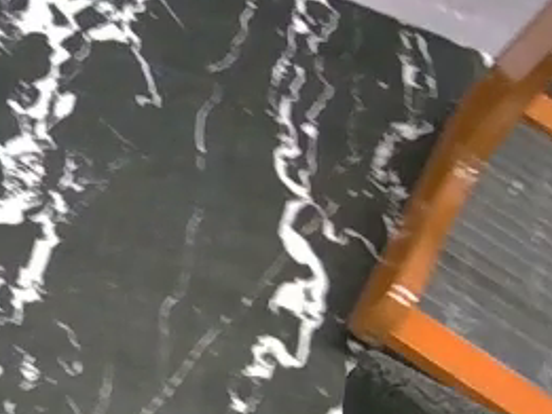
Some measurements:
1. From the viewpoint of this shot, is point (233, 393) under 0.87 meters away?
yep
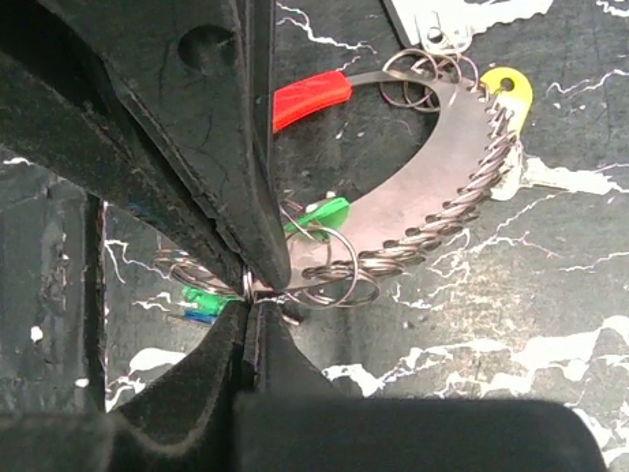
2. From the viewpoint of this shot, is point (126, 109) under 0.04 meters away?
nope
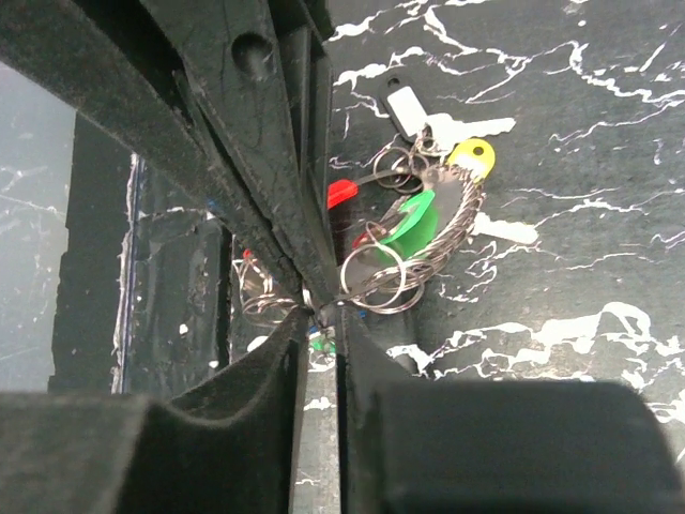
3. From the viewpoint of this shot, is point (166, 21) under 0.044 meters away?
nope
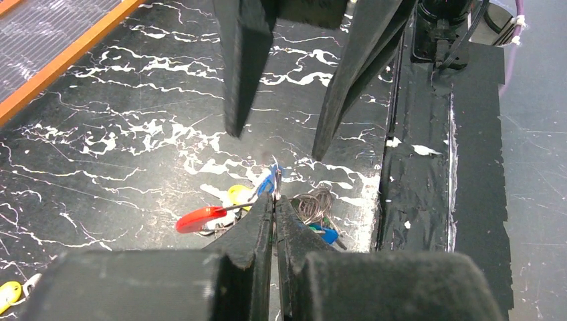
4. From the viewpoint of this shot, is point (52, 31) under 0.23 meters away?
nope
